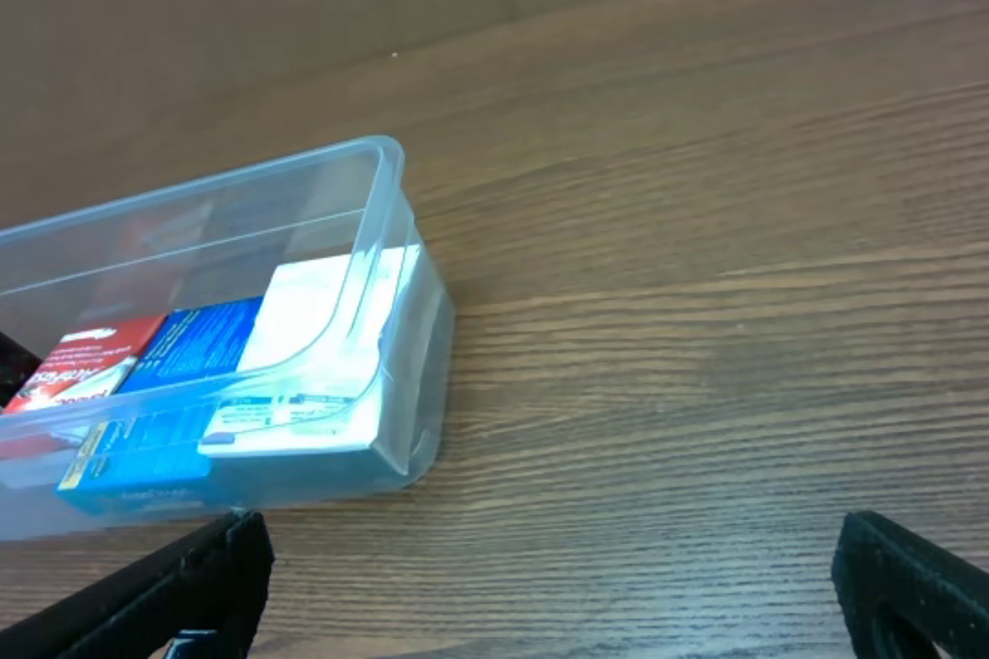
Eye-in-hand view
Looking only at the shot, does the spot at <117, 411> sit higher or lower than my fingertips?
Higher.

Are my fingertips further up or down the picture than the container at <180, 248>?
Down.

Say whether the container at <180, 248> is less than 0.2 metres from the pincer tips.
Nope.

